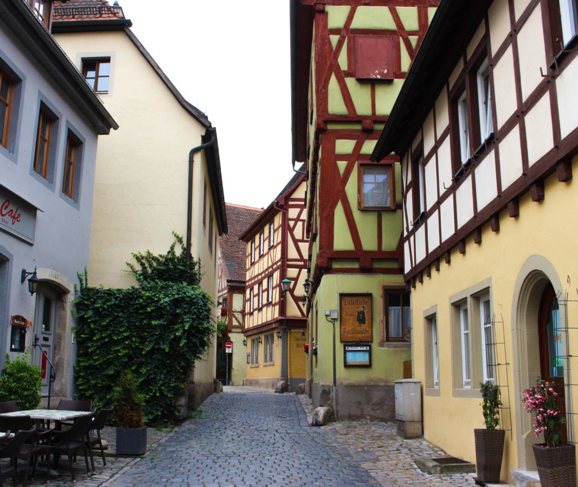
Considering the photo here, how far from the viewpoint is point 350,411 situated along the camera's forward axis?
14.4 m

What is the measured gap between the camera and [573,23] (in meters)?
6.12

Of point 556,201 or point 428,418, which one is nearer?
point 556,201

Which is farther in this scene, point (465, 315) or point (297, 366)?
point (297, 366)

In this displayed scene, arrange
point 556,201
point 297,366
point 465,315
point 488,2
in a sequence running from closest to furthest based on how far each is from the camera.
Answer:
1. point 556,201
2. point 488,2
3. point 465,315
4. point 297,366

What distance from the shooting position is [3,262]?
382 inches

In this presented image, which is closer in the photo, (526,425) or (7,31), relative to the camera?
(526,425)

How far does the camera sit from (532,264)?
22.7 ft

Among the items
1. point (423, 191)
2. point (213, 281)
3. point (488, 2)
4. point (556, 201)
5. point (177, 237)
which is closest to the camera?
point (556, 201)

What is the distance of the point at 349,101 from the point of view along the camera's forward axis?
15.8 metres

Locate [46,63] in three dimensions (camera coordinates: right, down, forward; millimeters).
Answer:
(-3992, -2965, 10938)

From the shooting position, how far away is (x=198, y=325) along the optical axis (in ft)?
44.5

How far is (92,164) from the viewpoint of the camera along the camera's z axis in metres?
13.5

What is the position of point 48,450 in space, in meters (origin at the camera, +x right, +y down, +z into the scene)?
(-2.78, 2.40, 7.68)

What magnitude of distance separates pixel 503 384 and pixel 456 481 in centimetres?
136

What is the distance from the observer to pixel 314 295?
19875 millimetres

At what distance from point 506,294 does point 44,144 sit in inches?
321

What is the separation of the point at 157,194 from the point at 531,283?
10.2 m

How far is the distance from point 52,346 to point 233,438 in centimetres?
385

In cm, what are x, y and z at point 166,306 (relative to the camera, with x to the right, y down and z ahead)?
(-249, 129, 1352)

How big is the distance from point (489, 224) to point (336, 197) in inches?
286

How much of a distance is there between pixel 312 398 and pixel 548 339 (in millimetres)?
11662

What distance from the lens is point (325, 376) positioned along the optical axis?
14703 mm
